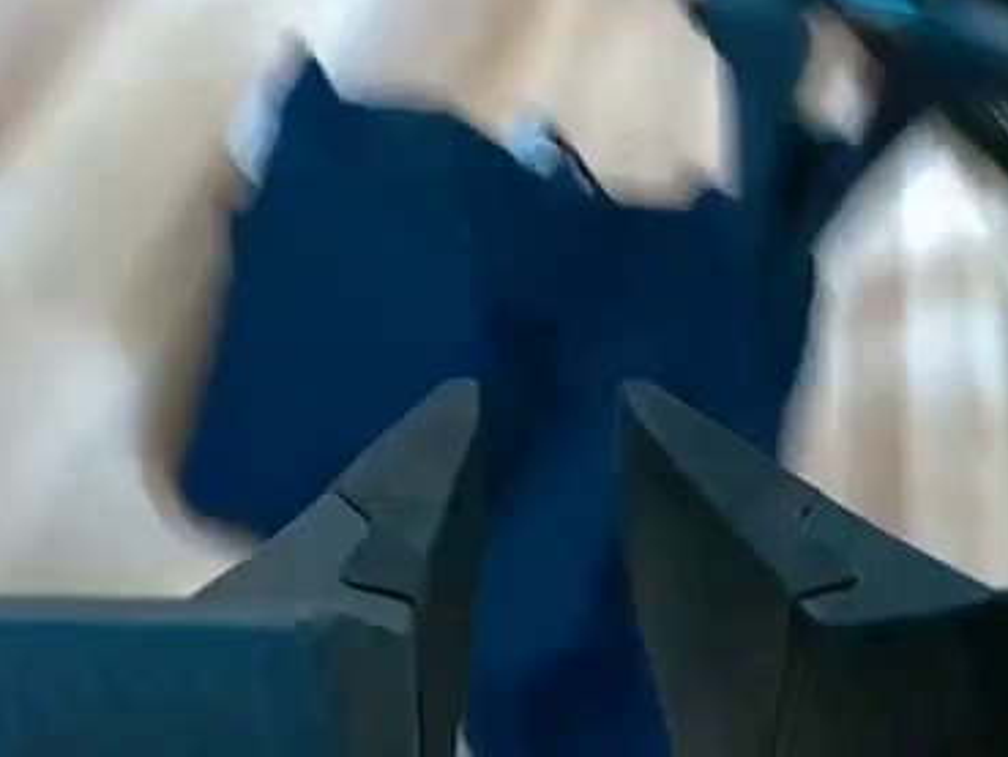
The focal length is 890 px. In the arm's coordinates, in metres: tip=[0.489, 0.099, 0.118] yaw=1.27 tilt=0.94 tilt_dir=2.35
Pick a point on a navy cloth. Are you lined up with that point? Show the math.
Navy cloth: at (435, 266)
Going straight down, the gripper lands at: (229, 554)
Error right in the picture ≈ 0.051 m
Error up in the picture ≈ 0.086 m
Picture right, in the arm's axes = (cos(yaw), sin(yaw)) = (cos(1.27), sin(1.27)) = (0.296, 0.955)
Picture up, in the arm's axes = (-sin(yaw), cos(yaw)) = (-0.955, 0.296)
Move = error right * picture right + error up * picture up = 0.051 * (0.296, 0.955) + 0.086 * (-0.955, 0.296) = (-0.067, 0.074) m
Target = tip + move = (0.489, 0.099) + (-0.067, 0.074) = (0.422, 0.173) m
Distance to move = sqrt((-0.067)^2 + 0.074^2) = 0.100 m
Lined up (within 0.02 m)? 0.100 >= 0.02, so no
